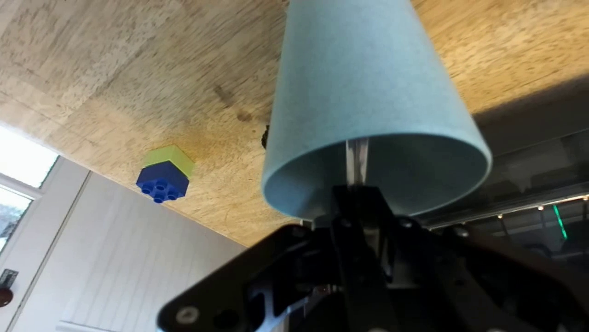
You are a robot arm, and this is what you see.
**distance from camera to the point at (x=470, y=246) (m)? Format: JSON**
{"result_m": 0.112}

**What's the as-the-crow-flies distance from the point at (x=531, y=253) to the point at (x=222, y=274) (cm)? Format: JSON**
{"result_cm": 9.8}

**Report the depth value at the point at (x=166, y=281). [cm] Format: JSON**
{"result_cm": 161.6}

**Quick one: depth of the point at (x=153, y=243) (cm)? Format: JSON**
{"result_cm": 163.5}

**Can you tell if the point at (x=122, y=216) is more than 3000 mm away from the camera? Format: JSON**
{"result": false}

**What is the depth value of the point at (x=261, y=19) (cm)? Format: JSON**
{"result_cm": 22.2}

